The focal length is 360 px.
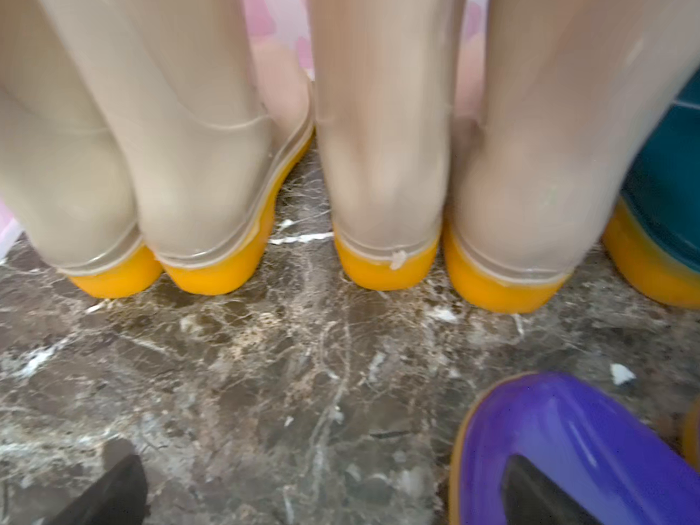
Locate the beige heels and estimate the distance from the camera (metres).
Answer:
[386, 258], 0.189 metres

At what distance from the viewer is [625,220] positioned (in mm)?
204

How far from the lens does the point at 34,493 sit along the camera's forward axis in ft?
0.492

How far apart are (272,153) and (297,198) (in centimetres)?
4.4

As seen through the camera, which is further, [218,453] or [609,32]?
[218,453]

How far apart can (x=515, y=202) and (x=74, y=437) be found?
22.6 centimetres

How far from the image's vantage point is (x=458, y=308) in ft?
0.671

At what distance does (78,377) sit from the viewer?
182 mm

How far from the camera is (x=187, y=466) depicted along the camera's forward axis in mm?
157

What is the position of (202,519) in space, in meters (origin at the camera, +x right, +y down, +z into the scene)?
(-0.062, 0.101, 0.145)

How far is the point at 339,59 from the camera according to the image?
0.402ft

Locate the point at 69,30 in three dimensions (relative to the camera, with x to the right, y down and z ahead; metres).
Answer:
(-0.085, -0.065, 0.103)

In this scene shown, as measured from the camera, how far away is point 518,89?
0.129 meters

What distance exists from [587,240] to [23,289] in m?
0.322

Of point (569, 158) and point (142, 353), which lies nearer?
point (569, 158)

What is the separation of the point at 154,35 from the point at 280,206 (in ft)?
0.485

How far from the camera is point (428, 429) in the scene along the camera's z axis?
6.56 inches

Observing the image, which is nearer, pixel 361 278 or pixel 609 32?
pixel 609 32
